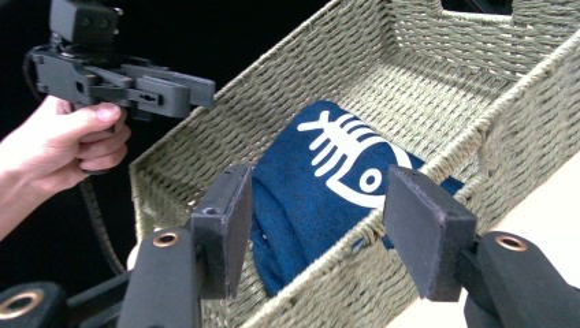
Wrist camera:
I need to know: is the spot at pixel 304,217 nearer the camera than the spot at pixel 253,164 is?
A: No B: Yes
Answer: B
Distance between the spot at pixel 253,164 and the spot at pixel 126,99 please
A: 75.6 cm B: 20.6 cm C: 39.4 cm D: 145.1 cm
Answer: B
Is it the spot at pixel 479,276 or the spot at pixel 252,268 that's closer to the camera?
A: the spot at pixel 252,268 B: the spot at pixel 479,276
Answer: B
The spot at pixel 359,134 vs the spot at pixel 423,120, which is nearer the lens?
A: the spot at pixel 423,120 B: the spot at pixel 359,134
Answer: B
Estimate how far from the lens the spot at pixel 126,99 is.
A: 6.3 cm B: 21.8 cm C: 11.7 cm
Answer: B
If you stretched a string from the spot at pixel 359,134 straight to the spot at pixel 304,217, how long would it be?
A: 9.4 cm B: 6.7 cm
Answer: A
